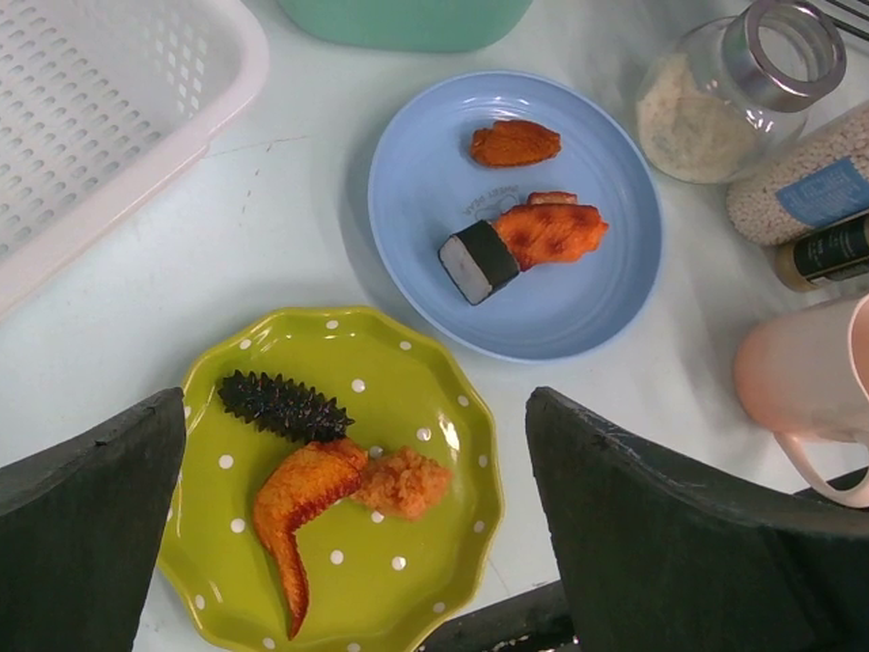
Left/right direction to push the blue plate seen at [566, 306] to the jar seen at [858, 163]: right.
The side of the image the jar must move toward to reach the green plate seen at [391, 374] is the left.
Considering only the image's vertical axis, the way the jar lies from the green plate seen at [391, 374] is up.
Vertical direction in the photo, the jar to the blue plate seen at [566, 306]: down.
